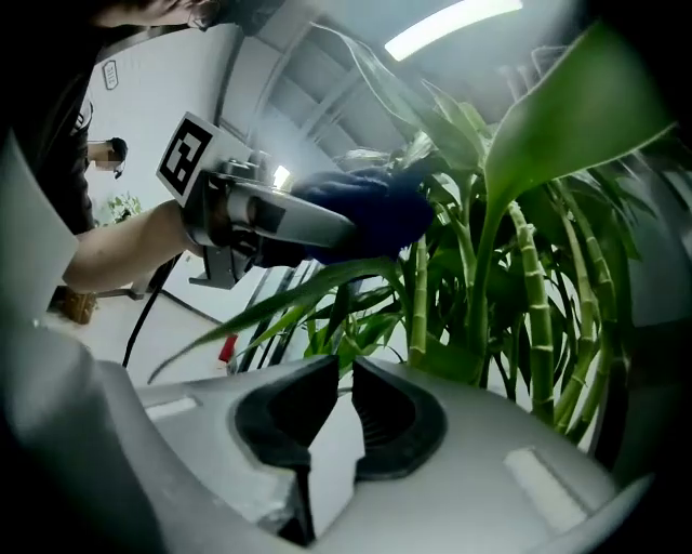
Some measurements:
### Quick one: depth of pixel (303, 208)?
0.103 metres.

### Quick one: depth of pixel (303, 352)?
1.221 metres.

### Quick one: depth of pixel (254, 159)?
0.128 metres.

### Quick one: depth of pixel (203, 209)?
0.086 metres.

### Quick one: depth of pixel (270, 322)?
2.072 metres.

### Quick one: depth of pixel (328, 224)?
0.110 metres.

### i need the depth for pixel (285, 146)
1.981 metres.

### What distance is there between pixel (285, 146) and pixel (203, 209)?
2.807 metres.

